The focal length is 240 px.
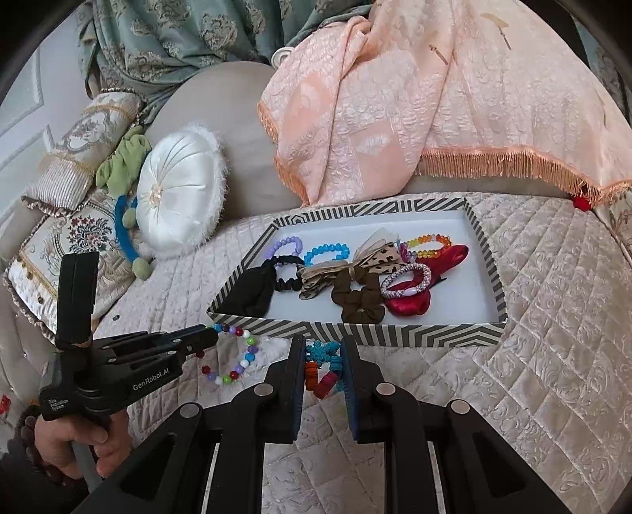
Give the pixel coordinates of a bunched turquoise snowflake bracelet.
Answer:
(324, 366)

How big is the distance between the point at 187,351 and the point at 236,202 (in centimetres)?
58.0

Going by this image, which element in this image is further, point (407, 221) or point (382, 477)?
point (407, 221)

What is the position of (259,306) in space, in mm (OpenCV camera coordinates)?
(-72, 32, 293)

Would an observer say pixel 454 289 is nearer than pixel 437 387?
No

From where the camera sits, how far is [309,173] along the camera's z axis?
1.605 feet

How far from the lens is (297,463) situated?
152mm

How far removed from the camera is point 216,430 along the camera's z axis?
0.200 ft

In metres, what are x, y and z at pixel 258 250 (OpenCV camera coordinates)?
(-0.097, -0.049, 0.388)

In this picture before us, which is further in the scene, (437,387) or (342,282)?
(342,282)

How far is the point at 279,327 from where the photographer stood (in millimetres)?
242

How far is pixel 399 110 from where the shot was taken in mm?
332

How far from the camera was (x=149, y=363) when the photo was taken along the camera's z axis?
12.9cm

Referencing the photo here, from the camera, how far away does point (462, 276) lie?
0.791 ft

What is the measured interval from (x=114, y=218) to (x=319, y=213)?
27.40 inches

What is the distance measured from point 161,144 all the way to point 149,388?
68.3 cm

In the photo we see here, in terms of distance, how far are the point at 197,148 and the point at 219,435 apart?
638mm

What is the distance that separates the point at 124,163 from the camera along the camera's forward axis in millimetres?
601
